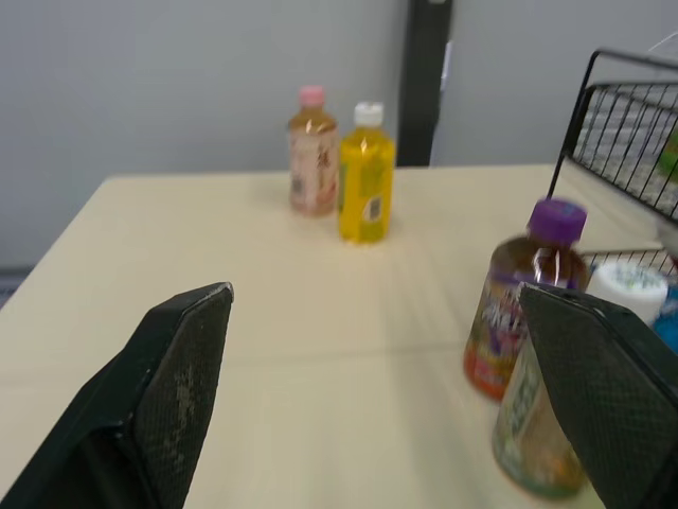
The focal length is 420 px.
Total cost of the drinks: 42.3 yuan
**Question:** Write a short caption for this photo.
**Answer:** A gripper reaches over a pale table with several drink bottles standing on it.

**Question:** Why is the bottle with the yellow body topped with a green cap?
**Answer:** The cap on the yellow bottle is actually white, not green.

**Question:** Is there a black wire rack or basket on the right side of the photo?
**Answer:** Yes, there is.

**Question:** Does point (511, 255) or point (370, 306) sit farther from the camera?
**Answer:** Point (370, 306)

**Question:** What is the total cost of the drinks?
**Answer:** 42.3 yuan

